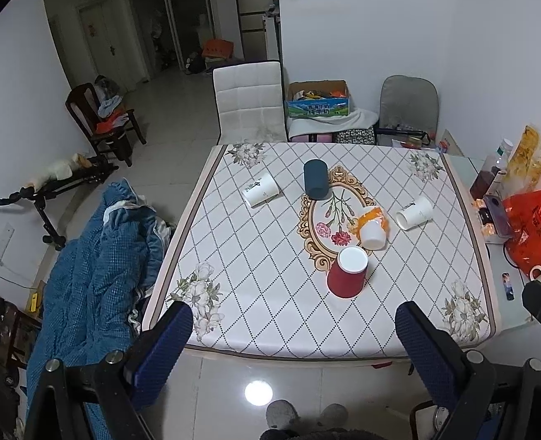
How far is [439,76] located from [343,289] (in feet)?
4.96

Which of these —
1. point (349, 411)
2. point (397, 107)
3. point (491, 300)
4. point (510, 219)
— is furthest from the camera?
point (397, 107)

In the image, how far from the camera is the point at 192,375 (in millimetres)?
1062

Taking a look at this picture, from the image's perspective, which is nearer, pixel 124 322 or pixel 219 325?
pixel 219 325

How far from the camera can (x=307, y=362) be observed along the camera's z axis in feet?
1.61

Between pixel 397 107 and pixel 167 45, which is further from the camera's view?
pixel 167 45

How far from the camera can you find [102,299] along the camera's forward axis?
895 mm

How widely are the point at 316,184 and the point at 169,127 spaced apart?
2497 millimetres

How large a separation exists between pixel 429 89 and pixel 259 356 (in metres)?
1.66

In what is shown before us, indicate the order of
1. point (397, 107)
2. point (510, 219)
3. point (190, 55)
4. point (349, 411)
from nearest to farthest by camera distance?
point (510, 219) → point (349, 411) → point (397, 107) → point (190, 55)

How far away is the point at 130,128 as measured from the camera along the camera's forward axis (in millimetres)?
2290

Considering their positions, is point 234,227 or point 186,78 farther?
point 186,78

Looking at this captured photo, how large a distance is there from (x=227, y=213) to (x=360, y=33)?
1.26 m

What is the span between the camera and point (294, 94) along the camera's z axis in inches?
55.82

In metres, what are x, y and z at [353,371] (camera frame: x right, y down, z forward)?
(0.384, 0.726, 1.013)

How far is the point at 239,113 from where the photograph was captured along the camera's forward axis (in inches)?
56.94

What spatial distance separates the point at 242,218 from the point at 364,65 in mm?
1232

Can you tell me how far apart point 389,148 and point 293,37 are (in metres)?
0.92

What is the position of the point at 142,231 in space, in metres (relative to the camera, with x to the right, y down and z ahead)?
(-0.613, 0.051, 1.104)

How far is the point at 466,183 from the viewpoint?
0.71m

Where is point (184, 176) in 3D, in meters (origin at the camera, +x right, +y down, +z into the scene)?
(-0.714, -0.359, 2.006)

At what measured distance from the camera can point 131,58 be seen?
3.56m

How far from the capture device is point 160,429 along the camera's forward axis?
86.3 centimetres
